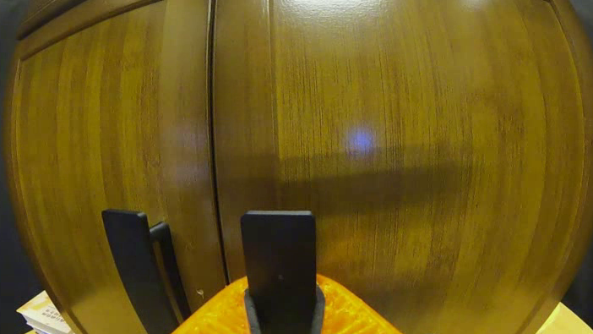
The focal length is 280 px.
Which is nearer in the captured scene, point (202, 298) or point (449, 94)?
point (449, 94)

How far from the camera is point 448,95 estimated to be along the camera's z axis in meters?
0.123

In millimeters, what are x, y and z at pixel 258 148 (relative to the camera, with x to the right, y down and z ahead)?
(-19, -11, 136)

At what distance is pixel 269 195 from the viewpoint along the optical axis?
0.453ft

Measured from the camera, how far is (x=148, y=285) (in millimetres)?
124

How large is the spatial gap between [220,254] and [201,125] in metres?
0.082

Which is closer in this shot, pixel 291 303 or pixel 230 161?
pixel 291 303

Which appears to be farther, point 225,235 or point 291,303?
point 225,235

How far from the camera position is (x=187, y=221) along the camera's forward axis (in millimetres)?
144

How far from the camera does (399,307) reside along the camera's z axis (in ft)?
0.468

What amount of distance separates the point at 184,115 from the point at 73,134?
0.103 m

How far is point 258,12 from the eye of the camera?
129 millimetres

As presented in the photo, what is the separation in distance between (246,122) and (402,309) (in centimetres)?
15.8

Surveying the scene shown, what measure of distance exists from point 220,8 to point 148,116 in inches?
3.29

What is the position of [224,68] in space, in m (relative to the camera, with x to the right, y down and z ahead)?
(-0.038, -0.059, 0.132)

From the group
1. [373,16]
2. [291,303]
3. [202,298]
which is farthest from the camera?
[202,298]

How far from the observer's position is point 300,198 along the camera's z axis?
138mm

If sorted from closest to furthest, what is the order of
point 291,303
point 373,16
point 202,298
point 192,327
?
point 192,327
point 291,303
point 373,16
point 202,298

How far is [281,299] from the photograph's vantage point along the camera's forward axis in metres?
0.103

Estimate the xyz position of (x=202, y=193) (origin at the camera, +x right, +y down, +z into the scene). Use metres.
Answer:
(-0.051, 0.016, 0.141)

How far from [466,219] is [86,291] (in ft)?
1.015

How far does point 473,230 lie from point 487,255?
27mm

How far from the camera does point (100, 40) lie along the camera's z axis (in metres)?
0.139
